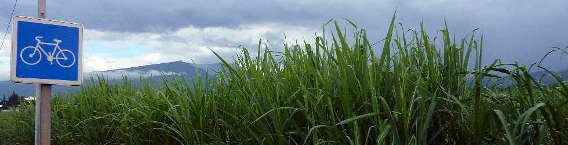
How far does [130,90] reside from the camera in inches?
238

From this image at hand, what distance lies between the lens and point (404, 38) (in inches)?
112

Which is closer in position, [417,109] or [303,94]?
[417,109]

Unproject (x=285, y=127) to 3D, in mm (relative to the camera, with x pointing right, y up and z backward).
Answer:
(8, -312, -2816)

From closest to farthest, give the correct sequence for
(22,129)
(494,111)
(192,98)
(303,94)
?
1. (494,111)
2. (303,94)
3. (192,98)
4. (22,129)

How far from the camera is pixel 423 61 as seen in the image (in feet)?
8.34

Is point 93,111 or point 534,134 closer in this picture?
point 534,134

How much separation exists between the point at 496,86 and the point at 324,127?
3.58 feet

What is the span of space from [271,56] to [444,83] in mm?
1303

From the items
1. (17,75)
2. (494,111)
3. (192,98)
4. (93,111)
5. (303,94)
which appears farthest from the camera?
(93,111)

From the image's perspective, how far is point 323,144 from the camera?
2.49 m

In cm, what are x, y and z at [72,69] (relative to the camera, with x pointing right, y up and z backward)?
(-224, 3, -523)

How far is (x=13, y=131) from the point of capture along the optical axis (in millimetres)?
7895

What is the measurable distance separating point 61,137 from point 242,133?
3.75 meters

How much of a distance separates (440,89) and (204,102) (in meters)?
1.68

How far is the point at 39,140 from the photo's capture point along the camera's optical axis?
5.21 metres

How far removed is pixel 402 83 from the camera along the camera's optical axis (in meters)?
2.39

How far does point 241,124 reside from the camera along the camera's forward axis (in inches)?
124

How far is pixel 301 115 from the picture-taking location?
2.80 meters

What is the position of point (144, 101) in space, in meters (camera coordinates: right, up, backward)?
(-1.32, -0.27, -4.68)

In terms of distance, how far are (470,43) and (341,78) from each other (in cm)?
75

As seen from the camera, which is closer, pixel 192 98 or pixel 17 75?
pixel 192 98

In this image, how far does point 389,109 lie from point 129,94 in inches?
165
